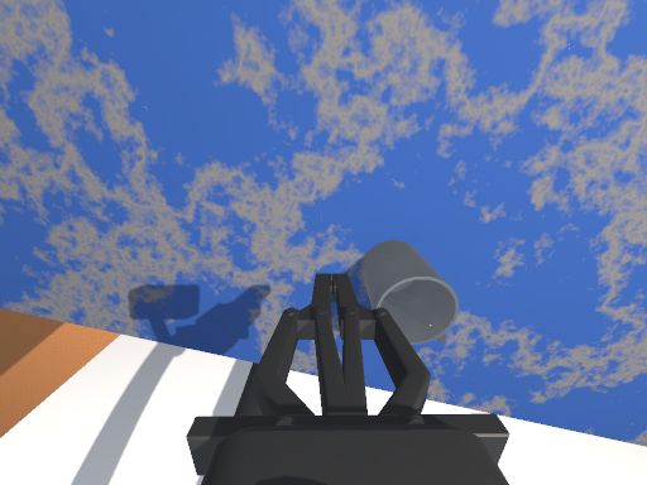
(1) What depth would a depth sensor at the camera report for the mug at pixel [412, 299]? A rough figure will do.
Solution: about 272 millimeters
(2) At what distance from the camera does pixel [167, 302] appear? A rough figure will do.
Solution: about 316 millimeters
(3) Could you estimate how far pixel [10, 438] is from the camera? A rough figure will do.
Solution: about 424 millimeters
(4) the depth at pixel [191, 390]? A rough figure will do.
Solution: about 581 millimeters
